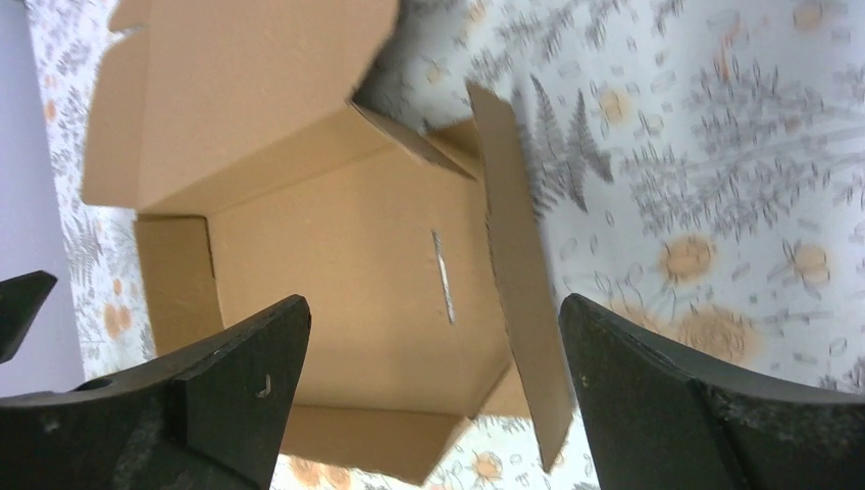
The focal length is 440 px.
left/right distance from the fingertips to the box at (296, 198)
Reply in plain English.
Answer:
Compared with the fingertips, the box sits off to the side by 109mm to the left.
Report the distance the box lies ahead of the fingertips along the gripper's heading. Reply in plain English.
Answer:
The approach-axis offset between the TCP and the box is 170mm.
